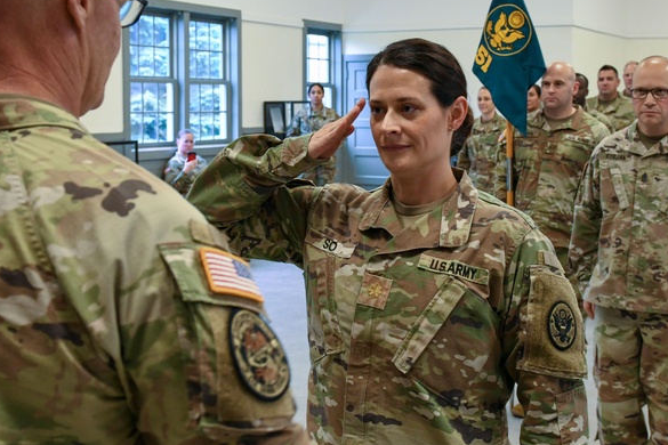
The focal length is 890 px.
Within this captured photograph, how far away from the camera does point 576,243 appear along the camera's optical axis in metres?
3.68

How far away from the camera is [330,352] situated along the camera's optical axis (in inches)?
72.2

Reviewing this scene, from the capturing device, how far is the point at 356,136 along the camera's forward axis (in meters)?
12.5

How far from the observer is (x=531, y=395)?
1.66 meters

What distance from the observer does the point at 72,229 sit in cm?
88

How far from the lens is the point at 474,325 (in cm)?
170

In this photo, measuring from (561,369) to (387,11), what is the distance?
11.0 meters

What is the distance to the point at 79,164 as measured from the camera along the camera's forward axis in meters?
0.92

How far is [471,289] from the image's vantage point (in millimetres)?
1708

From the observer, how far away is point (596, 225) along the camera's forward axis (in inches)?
143

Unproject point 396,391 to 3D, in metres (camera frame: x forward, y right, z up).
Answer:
(1.73, 0.12, -0.33)

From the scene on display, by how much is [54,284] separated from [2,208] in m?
0.10

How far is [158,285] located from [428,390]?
0.95 meters

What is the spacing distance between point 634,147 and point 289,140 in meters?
2.03

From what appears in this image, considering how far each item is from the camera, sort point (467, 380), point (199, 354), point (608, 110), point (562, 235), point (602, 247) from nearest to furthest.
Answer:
point (199, 354) → point (467, 380) → point (602, 247) → point (562, 235) → point (608, 110)

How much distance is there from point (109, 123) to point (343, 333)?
735 cm

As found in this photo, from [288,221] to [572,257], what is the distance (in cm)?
204

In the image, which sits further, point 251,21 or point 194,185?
point 251,21

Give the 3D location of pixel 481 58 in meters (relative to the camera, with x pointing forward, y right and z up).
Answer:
(4.37, 0.73, 0.82)

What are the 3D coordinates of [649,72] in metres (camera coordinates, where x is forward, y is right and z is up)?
(3.30, 1.19, 0.57)

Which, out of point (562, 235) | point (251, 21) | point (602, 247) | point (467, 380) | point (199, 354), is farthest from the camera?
point (251, 21)

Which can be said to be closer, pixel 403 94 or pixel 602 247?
pixel 403 94

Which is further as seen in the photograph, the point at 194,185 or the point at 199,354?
the point at 194,185
